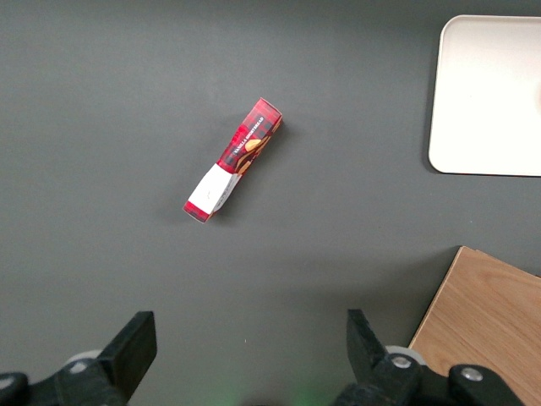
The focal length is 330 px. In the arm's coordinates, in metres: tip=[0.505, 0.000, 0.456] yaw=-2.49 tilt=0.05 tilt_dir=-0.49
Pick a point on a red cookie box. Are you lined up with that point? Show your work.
Red cookie box: pixel (234, 158)
Where the gripper would land: (269, 205)
Gap right in the image ≈ -0.048 m
Gap up in the image ≈ 0.083 m
Image right, in the arm's axes = (cos(yaw), sin(yaw)) = (cos(-2.49), sin(-2.49)) = (-0.795, -0.606)
Image up, in the arm's axes = (-sin(yaw), cos(yaw)) = (0.606, -0.795)
Move = gap right × image right + gap up × image up = -0.048 × (-0.795, -0.606) + 0.083 × (0.606, -0.795) = (0.088, -0.037) m
Target = tip + move = (0.505, 0.000) + (0.088, -0.037) = (0.593, -0.037) m
Distance to move = √(0.088² + (-0.037)²) = 0.095 m
Lined up (within 0.02 m)? 0.095 ≥ 0.02, so no
